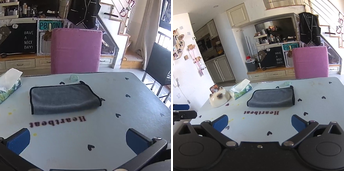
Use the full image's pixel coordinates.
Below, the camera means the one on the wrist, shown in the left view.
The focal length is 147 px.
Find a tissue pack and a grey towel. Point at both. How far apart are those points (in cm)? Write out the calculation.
Tissue pack: pixel (4, 86), depth ≈ 57.5 cm
Grey towel: pixel (63, 98), depth ≈ 63.9 cm
Gap across the image ≈ 26.3 cm
Depth gap = 63.9 - 57.5 = 6.4 cm
Distance = √(gap across the image² + depth gap²) = √(26.3² + 6.4²) = 27.1 cm
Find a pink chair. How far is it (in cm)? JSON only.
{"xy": [76, 50], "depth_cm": 200.4}
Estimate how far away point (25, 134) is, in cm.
12.5
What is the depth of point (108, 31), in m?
2.210
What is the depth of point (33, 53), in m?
2.159
